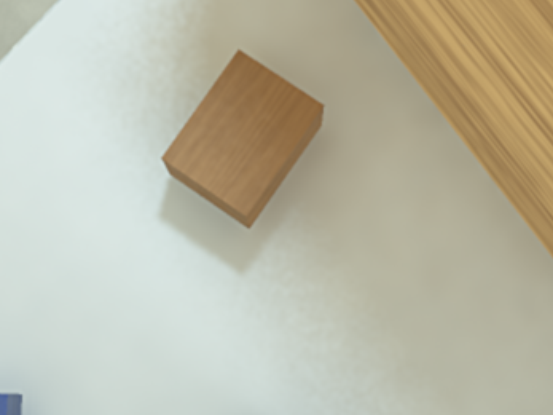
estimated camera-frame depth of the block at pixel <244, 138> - 540 millimetres
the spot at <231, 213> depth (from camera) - 559 millimetres
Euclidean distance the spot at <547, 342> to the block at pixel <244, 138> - 159 millimetres
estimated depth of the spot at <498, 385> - 563 millimetres
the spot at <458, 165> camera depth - 578 millimetres
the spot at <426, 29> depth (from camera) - 515 millimetres
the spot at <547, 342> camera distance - 565 millimetres
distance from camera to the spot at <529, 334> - 566 millimetres
